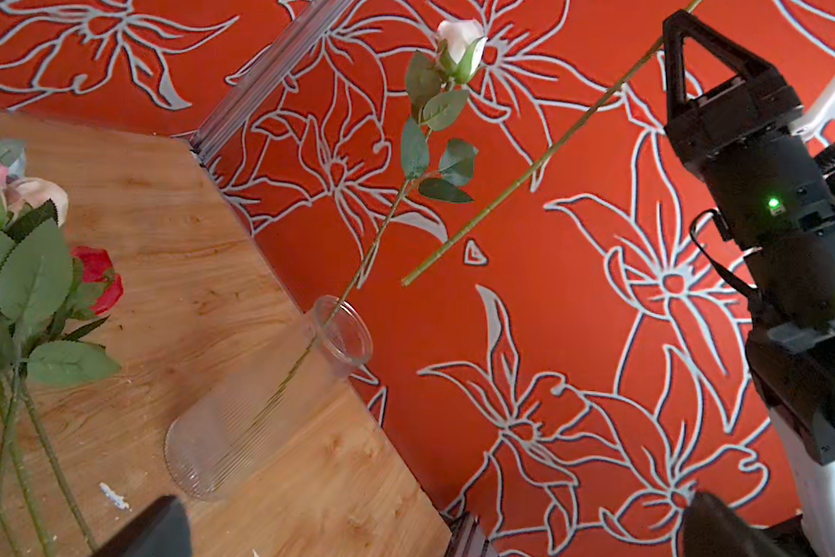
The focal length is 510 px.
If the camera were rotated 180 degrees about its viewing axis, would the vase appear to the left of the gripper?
no

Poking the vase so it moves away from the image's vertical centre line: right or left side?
right

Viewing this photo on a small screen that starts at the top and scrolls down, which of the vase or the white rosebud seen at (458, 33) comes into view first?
the white rosebud

